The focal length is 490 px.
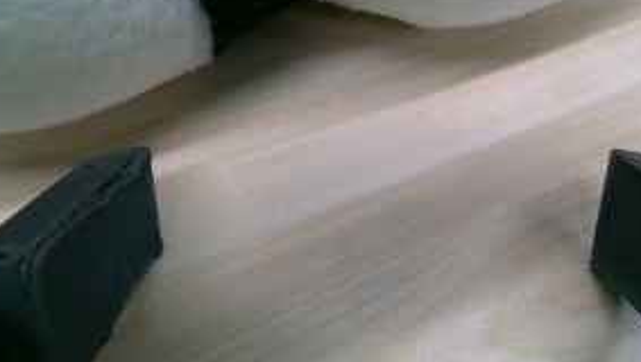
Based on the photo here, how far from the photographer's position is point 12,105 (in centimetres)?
7.7

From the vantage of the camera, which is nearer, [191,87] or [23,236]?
[23,236]

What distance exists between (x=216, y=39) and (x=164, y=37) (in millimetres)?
13

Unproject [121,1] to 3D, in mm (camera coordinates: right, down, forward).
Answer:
(-28, -25, 68)

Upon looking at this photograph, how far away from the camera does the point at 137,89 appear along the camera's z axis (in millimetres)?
92

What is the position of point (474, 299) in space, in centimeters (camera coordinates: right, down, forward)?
(3.1, 2.4, 9.9)

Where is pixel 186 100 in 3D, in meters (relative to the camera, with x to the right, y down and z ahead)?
(-0.033, -0.020, 0.122)

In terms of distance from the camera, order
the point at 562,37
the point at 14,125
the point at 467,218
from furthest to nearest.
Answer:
the point at 562,37, the point at 467,218, the point at 14,125

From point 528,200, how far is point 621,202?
2.7 centimetres

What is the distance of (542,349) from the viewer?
94mm

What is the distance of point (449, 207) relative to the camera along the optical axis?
4.22 inches

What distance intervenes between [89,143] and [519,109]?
103 millimetres

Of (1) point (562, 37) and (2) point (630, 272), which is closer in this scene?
(2) point (630, 272)

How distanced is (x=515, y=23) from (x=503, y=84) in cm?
2.3

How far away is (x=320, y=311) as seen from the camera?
0.098 metres

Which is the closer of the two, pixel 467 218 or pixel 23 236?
pixel 23 236

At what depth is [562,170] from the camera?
111mm

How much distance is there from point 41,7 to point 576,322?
105mm

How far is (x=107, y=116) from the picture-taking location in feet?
0.393

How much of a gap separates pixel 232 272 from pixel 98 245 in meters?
0.034

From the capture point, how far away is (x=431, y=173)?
0.111 m

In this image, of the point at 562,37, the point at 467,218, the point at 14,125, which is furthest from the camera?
the point at 562,37

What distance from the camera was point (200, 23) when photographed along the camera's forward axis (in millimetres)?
82
